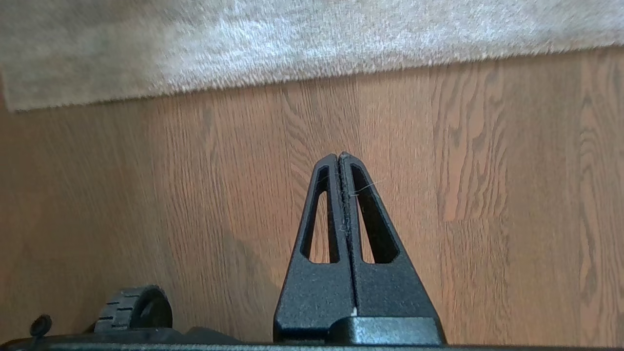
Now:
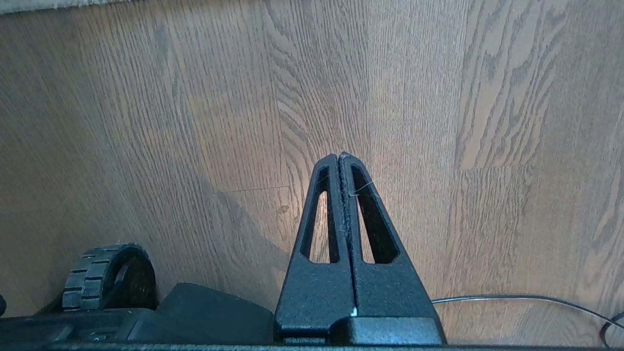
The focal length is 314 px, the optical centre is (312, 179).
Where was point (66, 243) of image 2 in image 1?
[98, 288]
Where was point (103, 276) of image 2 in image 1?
[133, 308]
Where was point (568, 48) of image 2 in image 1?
[512, 124]
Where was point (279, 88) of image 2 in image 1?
[292, 154]
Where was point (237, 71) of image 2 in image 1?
[261, 141]
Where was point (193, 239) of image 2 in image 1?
[211, 285]
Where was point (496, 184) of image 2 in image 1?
[477, 233]
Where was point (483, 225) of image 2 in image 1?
[473, 274]
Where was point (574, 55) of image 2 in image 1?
[518, 128]
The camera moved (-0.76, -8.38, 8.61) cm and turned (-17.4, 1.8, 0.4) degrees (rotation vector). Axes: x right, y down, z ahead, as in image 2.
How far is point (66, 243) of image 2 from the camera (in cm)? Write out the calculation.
In image 1: (98, 288)
Lens distortion: small
Corrected for the turn = (98, 288) rotated by (17.4, -1.8, -0.4) degrees = (96, 191)
Parallax in y = 191 - 243 = -52 px
Pixels from centre = 191 - 179 = 12 px
Depth = (focal length * move down - pixels from centre * move ahead) / parallax = (314 * (-8.38) - 12 * 8.61) / (-52) = (-2631.32 - 103.32) / (-52) = -2734.64 / (-52) = 52.6 cm
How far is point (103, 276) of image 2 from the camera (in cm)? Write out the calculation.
In image 1: (133, 308)
Lens distortion: small
Corrected for the turn = (133, 308) rotated by (17.4, -1.8, -0.4) degrees = (134, 209)
Parallax in y = 209 - 276 = -67 px
Pixels from centre = 209 - 179 = 30 px
Depth = (focal length * move down - pixels from centre * move ahead) / parallax = (314 * (-8.38) - 30 * 8.61) / (-67) = (-2631.32 - 258.3) / (-67) = -2889.62 / (-67) = 43.1 cm
